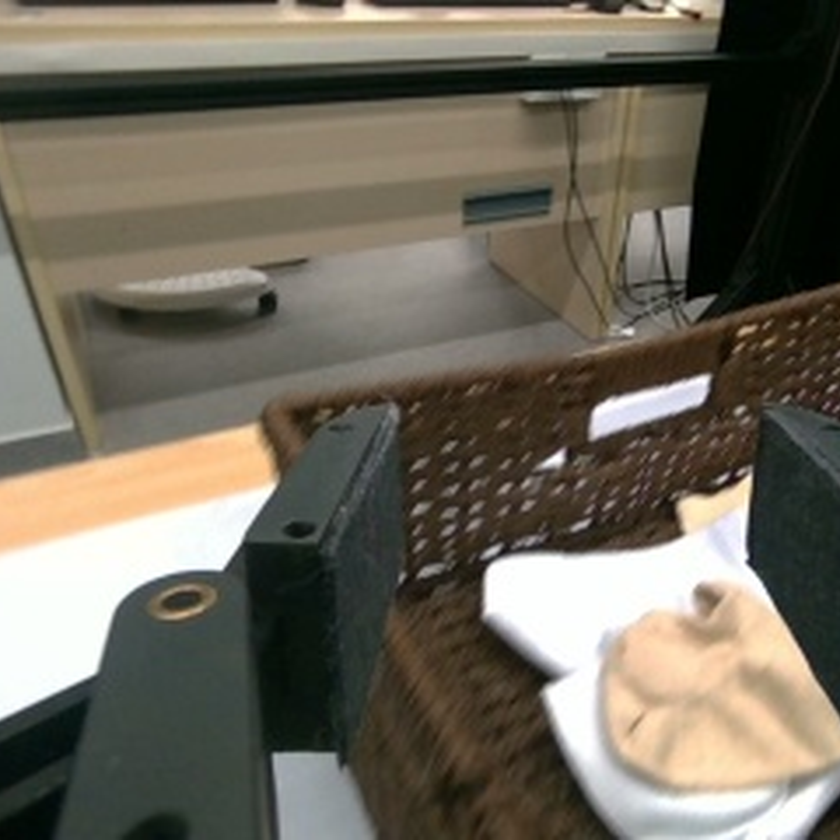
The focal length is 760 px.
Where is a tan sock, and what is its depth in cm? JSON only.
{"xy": [719, 712], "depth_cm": 27.9}
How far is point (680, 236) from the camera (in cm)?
193.5
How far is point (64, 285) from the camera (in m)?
1.319
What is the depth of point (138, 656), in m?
0.059
